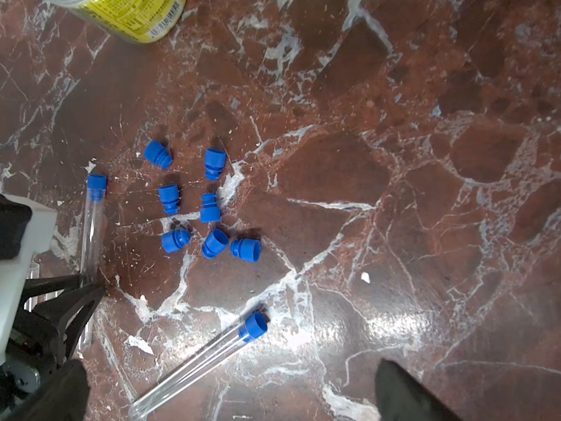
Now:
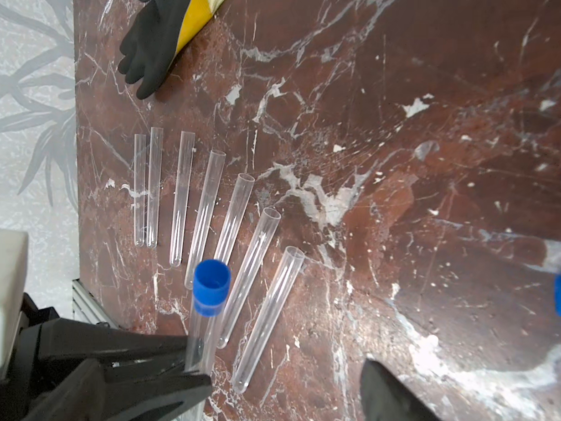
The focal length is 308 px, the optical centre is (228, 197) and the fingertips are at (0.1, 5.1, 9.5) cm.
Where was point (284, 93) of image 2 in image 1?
[13, 173]
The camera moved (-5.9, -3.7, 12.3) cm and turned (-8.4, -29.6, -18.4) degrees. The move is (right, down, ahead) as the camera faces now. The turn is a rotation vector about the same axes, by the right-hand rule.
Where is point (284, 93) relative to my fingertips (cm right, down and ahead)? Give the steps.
Match in image 1: (13, 173)
Lens distortion: small
With the camera's turn undone = (13, 173) rotated by (8.4, 29.6, 18.4) degrees = (216, 100)
Disparity in x = 216 − 284 = -68 px
Pixels from centre = 216 − 228 = -12 px
Depth = (focal length × move right − pixels from centre × move ahead) / disparity = (308 × (-5.9) − (-12) × 12.3) / (-68) = (-1817.2 − (-147.6)) / (-68) = -1669.6 / (-68) = 24.6 cm
Right of the camera ≈ 4.5 cm
Down from the camera ≈ -7.7 cm
Offset = (right, down, depth) − fingertips = (4.5, -7.7, 24.6) − (0.1, 5.1, 9.5) = (4.4, -12.8, 15.1) cm
Between the fingers? no
